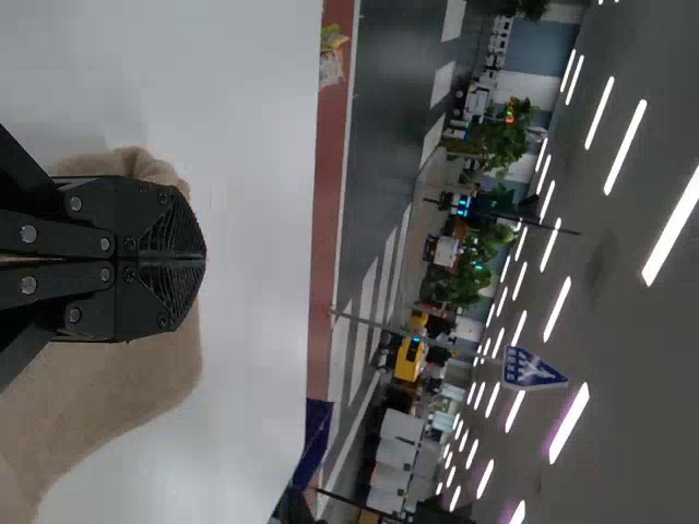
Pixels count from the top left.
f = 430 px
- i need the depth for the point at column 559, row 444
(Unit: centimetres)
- Roughly 506.2 centimetres
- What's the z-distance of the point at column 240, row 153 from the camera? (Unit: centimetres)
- Roughly 43.3 centimetres
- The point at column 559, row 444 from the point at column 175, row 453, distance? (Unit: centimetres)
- Roughly 570.5 centimetres
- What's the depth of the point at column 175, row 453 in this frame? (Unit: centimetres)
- Roughly 45.8 centimetres
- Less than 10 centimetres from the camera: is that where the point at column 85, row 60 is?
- No
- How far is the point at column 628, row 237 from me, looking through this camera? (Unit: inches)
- Roughly 187.0 inches
